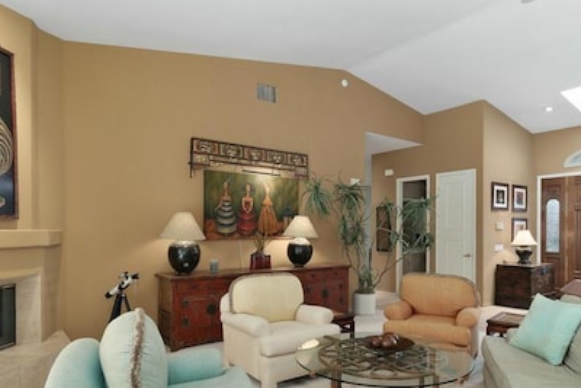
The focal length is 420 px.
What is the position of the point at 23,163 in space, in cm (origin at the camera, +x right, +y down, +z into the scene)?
(-233, -24, 388)

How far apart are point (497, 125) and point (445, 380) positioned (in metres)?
5.52

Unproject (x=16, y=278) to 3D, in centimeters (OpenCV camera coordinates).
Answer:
(-233, 74, 366)

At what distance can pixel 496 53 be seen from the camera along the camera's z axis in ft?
17.2

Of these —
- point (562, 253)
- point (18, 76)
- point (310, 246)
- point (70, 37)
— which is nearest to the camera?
point (18, 76)

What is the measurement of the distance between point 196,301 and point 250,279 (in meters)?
1.00

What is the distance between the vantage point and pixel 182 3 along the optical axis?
410cm

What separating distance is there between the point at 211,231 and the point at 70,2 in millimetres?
2607

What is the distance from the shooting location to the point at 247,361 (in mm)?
3401

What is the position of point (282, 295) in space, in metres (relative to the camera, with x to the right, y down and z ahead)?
(-0.07, 0.98, 3.91)

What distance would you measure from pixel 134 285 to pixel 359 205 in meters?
3.21

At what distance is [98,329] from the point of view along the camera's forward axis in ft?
14.9

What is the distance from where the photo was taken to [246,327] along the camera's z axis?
11.1 feet

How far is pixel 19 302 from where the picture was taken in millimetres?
3836

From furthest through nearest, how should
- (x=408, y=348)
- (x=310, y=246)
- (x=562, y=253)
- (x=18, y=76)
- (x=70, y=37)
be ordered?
(x=562, y=253) > (x=310, y=246) > (x=70, y=37) > (x=18, y=76) > (x=408, y=348)

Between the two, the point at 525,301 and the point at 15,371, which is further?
the point at 525,301

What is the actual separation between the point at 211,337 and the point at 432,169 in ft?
15.7

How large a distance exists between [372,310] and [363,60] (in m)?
3.57

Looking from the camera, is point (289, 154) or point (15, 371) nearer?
point (15, 371)

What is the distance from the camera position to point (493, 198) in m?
6.46

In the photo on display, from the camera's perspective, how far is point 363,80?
22.1 feet

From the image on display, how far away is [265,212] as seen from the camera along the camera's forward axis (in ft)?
18.3

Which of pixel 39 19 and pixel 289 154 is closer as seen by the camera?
pixel 39 19
